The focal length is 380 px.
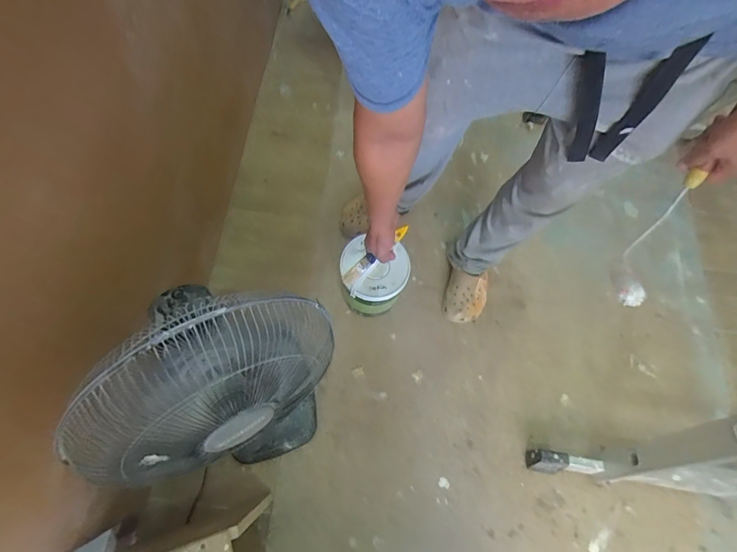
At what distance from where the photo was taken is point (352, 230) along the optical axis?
1.17 meters

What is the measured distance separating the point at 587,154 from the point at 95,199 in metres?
0.80

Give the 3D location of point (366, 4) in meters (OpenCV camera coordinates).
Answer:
(-0.002, -0.198, 0.280)

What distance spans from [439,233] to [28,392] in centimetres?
103.1

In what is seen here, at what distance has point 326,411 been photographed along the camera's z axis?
3.455 feet

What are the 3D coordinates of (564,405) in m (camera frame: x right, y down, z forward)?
(0.541, 0.359, 1.058)

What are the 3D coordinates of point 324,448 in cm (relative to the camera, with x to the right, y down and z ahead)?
(-11.4, 44.7, 99.1)

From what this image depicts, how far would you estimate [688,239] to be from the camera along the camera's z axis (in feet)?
4.15

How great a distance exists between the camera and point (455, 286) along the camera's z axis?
110.6cm

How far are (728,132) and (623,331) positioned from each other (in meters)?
0.80

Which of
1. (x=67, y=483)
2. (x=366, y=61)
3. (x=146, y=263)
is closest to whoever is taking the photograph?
(x=366, y=61)

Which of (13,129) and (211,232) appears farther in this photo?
(211,232)

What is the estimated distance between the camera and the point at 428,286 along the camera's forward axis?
1175mm

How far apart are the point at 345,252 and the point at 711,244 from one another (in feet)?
4.33

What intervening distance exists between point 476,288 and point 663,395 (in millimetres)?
605

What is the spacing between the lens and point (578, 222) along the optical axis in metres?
1.25

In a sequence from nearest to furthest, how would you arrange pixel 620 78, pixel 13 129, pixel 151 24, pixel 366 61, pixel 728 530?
pixel 366 61 < pixel 13 129 < pixel 620 78 < pixel 151 24 < pixel 728 530

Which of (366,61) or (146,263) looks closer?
(366,61)

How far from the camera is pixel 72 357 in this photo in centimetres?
59.4

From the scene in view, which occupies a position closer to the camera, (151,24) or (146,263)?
(151,24)

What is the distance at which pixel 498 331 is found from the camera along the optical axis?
44.42 inches

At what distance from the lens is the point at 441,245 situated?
1215 millimetres

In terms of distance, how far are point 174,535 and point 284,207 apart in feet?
3.01
